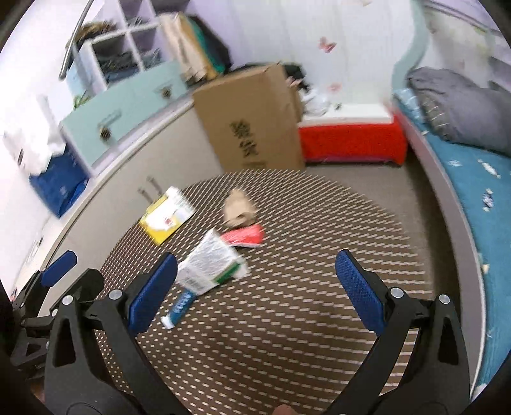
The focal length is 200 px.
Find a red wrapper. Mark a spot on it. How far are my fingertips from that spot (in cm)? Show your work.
Where the fingertips would meet: pixel (257, 252), depth: about 12.9 cm
Red wrapper: pixel (244, 237), depth: about 26.4 cm
Forward = object depth - fingertip depth = 26.4 - 12.9 = 13.5 cm
Right of the fingertips: about -1.7 cm
Down from the fingertips: about 1.8 cm
Distance = sqrt(forward^2 + right^2 + down^2) = sqrt(13.5^2 + (-1.7)^2 + 1.8^2) = 13.7 cm
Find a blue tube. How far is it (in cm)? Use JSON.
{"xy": [178, 307], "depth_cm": 21.0}
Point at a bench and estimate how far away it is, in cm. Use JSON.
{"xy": [318, 255], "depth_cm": 22.6}
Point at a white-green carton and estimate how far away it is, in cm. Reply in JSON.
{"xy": [213, 266], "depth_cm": 21.4}
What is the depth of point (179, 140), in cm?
89.2
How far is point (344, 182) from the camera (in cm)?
125.5
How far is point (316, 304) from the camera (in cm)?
18.3
